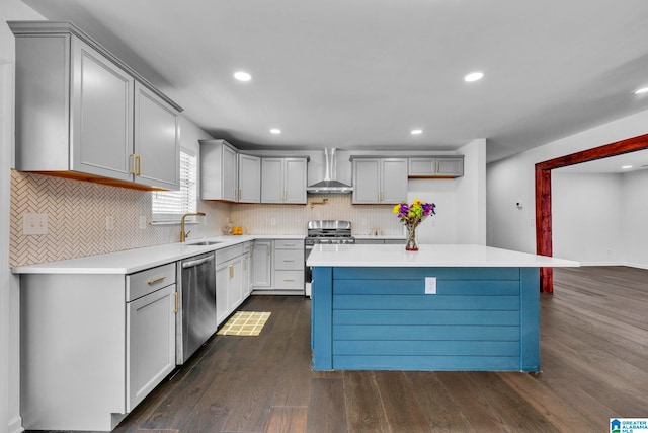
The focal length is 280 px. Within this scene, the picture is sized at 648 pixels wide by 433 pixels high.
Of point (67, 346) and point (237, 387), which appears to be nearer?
point (67, 346)

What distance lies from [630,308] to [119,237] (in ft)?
20.0

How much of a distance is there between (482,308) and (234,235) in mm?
3747

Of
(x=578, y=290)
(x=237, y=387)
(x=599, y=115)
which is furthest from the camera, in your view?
(x=578, y=290)

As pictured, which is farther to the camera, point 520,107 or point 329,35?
point 520,107

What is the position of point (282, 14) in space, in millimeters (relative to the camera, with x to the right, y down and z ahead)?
(-253, -1242, 1735)

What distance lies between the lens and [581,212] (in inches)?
281

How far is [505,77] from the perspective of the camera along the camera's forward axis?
8.27ft

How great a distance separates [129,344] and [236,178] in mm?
3125

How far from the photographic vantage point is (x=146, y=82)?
2.19m

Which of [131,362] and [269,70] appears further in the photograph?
[269,70]

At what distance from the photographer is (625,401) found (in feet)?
6.23

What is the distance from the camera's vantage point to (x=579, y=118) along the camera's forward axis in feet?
11.8

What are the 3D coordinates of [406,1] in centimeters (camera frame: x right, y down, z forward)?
(48, -124, 162)

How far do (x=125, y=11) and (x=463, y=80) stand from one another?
2.63 meters

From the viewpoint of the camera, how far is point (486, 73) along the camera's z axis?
2451 millimetres

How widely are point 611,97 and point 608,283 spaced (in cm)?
397

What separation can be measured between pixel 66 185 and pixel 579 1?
11.2 ft

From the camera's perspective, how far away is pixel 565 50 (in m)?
2.12

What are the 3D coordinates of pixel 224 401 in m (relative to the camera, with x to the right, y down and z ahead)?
(-0.68, 1.26, 1.92)

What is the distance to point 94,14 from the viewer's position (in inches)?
69.1

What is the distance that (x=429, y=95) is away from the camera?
2906 mm

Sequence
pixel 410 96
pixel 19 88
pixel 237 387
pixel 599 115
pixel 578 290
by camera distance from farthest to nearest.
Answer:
pixel 578 290 > pixel 599 115 > pixel 410 96 > pixel 237 387 > pixel 19 88
